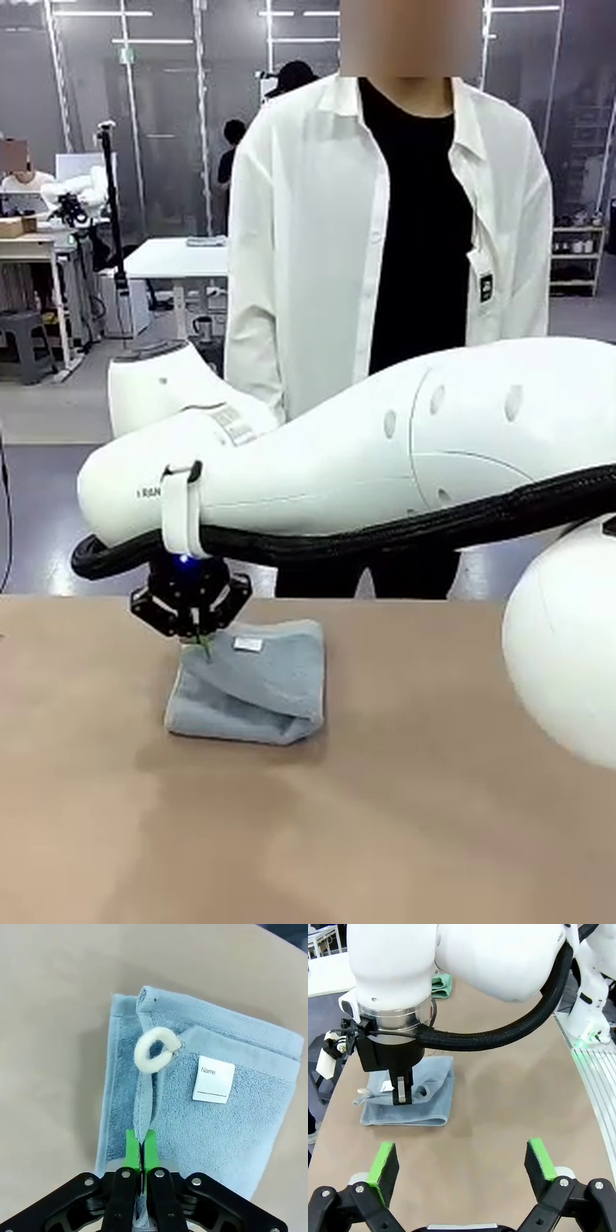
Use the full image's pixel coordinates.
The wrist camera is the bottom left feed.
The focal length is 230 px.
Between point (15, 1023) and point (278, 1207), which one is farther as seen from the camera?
point (278, 1207)

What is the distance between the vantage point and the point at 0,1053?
0.162 meters

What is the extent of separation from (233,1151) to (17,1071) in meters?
0.193

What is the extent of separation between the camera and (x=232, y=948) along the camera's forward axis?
0.164m

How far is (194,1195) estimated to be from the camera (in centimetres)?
9.1

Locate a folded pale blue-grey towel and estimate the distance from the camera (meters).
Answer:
[224, 1136], 0.178 meters

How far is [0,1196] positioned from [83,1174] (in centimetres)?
20.9

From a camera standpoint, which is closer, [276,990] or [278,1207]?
[276,990]

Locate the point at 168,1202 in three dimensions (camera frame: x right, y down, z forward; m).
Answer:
(0.006, 0.049, 0.083)

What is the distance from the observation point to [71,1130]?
0.630ft

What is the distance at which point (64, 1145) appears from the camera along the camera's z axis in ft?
0.641

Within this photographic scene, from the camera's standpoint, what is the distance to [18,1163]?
0.643ft

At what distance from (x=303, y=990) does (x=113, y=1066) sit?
19.2cm

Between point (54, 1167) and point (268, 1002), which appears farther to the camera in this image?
point (54, 1167)

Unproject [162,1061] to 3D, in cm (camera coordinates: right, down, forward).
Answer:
(0.5, -1.0, 14.1)

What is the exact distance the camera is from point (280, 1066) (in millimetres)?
165

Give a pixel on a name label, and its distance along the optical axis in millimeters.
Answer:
(213, 1079), 163 millimeters

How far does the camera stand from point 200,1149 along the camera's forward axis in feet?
0.585
